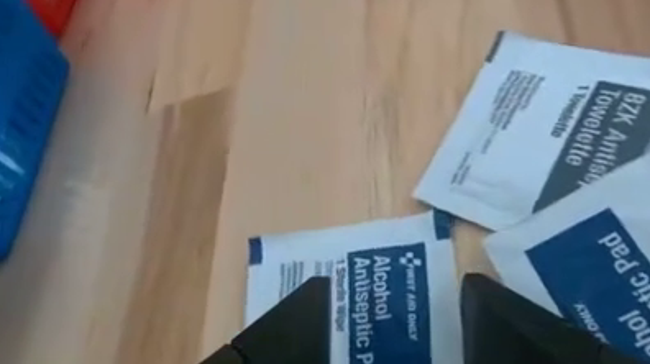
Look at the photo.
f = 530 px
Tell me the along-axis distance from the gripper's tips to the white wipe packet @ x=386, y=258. Approx. 0.030 m.
